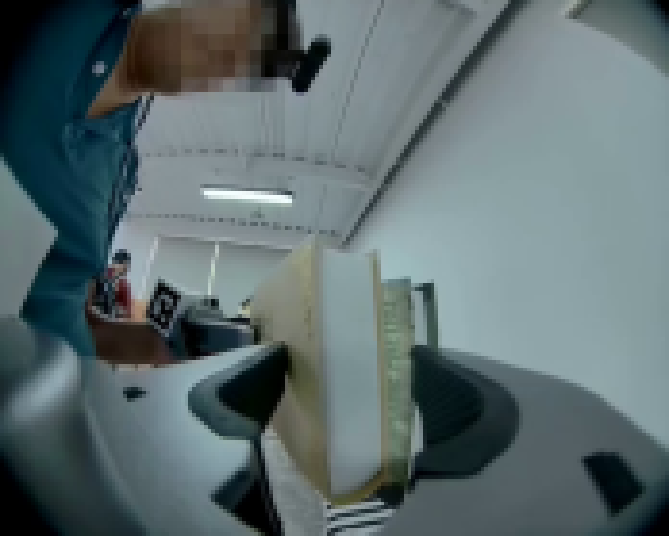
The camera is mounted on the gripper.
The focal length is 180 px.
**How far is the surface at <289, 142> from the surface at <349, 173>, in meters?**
About 0.74 m.

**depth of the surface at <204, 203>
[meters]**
About 2.69 m.

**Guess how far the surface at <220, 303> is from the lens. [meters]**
About 3.31 m.

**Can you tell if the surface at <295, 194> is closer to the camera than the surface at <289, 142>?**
No.

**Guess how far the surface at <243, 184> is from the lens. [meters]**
About 2.24 m.

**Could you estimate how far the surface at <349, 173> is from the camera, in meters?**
About 1.89 m.

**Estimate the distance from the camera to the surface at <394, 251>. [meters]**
About 1.62 m.

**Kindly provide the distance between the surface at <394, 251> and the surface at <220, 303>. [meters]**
About 3.50 m.

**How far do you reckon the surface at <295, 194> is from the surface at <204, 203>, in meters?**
About 1.78 m.

